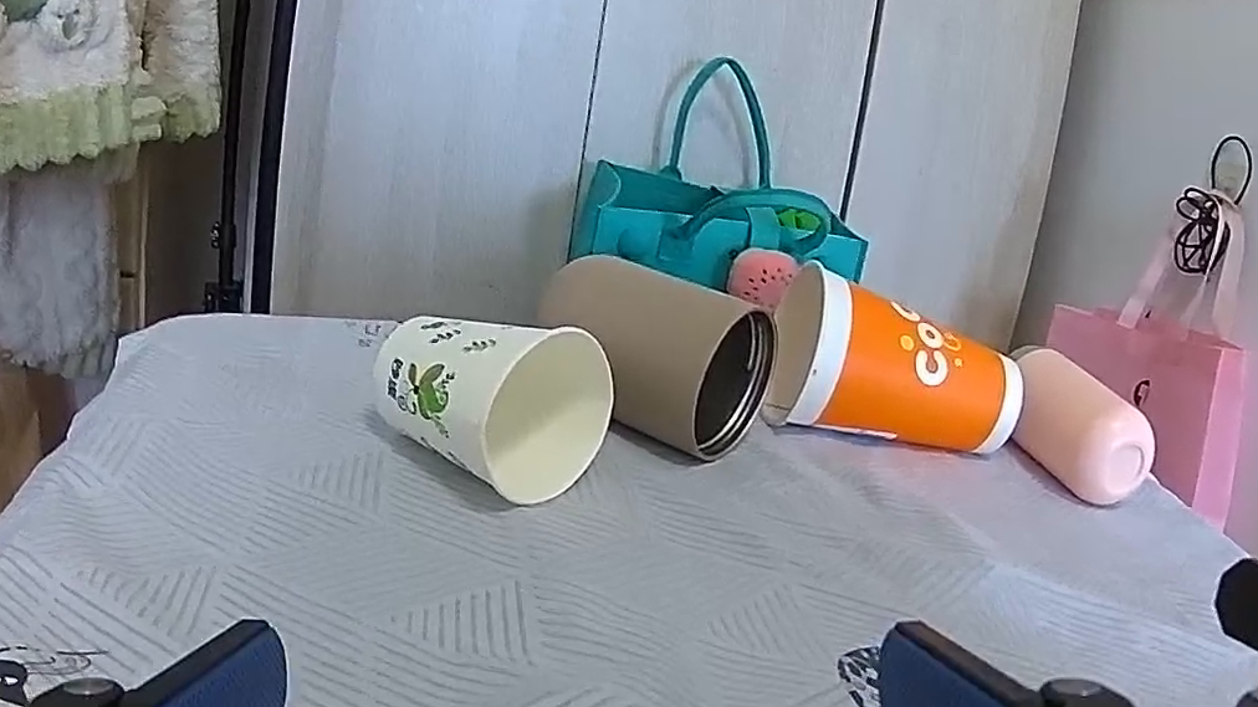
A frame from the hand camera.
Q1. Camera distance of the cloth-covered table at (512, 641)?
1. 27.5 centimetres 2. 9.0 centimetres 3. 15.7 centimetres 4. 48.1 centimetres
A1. 1

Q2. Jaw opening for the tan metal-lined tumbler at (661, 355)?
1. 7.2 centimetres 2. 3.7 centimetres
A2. 1

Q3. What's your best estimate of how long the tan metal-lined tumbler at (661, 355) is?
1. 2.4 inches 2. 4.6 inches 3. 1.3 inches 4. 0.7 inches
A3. 2

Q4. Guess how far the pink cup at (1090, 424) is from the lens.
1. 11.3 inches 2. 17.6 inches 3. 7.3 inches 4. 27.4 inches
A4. 2

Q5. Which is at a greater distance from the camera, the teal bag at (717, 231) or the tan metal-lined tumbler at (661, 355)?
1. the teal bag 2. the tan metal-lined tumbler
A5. 1

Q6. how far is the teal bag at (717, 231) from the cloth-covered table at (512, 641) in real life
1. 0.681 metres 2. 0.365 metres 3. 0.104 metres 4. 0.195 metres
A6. 1

